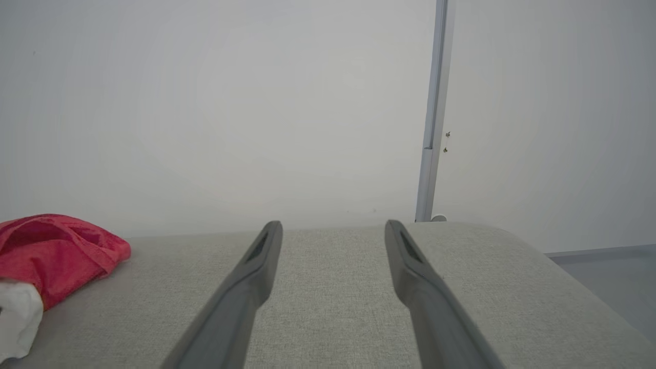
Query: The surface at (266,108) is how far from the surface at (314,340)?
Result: 42.1 cm.
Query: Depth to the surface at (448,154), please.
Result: 60.9 cm.
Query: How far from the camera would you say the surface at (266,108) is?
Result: 51.4 cm.
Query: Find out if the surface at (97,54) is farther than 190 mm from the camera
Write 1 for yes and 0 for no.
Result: 1
